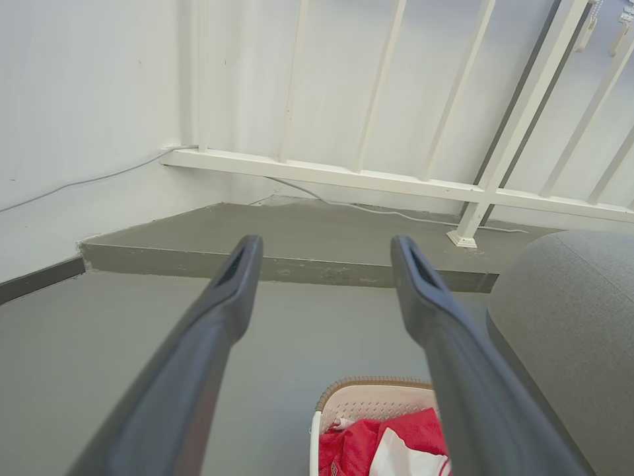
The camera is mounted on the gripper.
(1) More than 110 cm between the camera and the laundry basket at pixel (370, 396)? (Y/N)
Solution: N
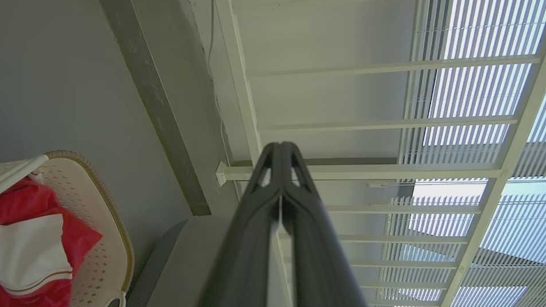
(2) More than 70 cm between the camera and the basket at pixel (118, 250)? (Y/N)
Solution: N
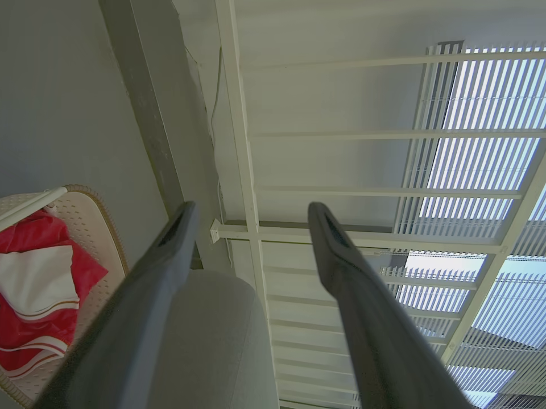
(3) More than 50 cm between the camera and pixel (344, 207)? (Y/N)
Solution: Y
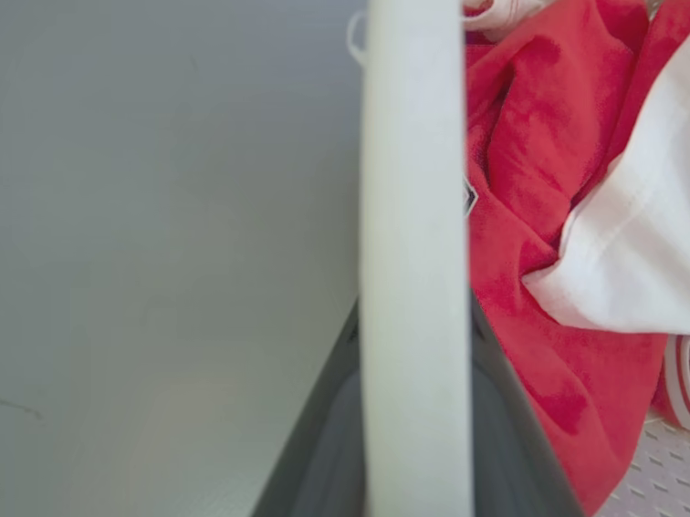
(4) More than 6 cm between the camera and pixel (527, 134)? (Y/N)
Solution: Y
